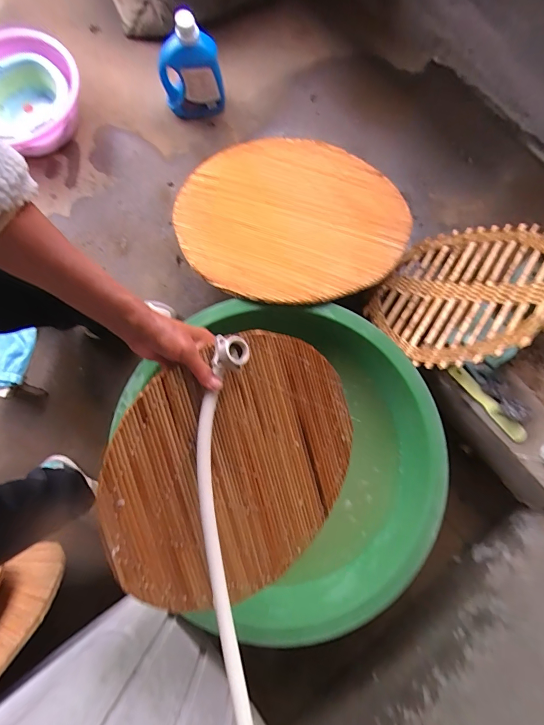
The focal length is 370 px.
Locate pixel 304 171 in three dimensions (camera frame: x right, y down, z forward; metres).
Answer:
(0.098, -0.575, 1.122)

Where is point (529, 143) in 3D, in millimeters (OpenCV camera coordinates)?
(801, -683, 1162)

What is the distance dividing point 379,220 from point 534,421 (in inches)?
24.62

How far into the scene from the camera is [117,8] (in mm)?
1345

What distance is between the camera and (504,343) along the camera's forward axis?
779mm

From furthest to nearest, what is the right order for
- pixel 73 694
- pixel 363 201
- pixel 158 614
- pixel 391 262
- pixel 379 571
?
pixel 363 201 → pixel 391 262 → pixel 379 571 → pixel 158 614 → pixel 73 694

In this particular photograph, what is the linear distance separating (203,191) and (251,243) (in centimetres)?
26.7

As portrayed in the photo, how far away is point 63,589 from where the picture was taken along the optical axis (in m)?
0.885

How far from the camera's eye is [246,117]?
1.311 metres

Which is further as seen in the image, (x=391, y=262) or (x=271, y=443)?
(x=391, y=262)

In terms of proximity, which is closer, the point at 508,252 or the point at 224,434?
the point at 224,434

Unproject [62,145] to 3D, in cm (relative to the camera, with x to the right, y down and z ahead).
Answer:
(-70.3, -72.8, 125.1)

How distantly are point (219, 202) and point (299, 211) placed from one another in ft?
0.757

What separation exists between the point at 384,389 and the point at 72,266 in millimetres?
746

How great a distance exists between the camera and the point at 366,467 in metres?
0.955

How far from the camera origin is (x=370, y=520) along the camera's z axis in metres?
0.909

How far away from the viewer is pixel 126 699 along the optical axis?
0.545 meters

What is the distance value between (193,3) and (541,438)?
1.573m

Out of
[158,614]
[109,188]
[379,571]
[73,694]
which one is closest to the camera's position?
[73,694]

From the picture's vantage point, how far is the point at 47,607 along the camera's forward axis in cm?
71.1

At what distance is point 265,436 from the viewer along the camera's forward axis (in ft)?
1.762

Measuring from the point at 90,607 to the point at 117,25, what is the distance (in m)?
1.848

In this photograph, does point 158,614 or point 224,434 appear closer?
point 224,434
